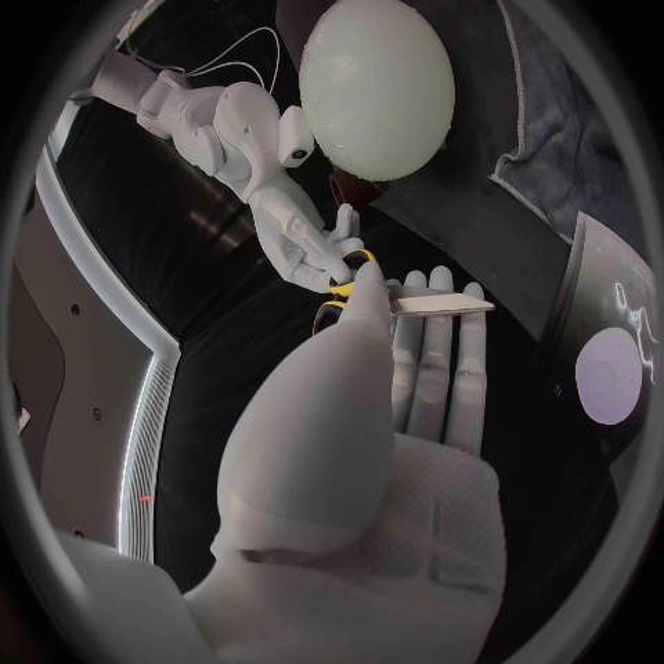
From where this photo was taken, how far away is the spot at pixel [201, 266]? No need to be exact.
Its depth is about 40 inches.

From where this photo was taken, how far away is the spot at pixel [240, 323]? No need to be exact.
Its depth is about 39 inches.

From where this photo was taken, how far away is the spot at pixel [459, 255]? No need to be exact.
Its depth is about 10 inches.

From where this photo was taken, how far away is the spot at pixel [404, 127]? No need to be exact.
Its depth is about 5 inches.

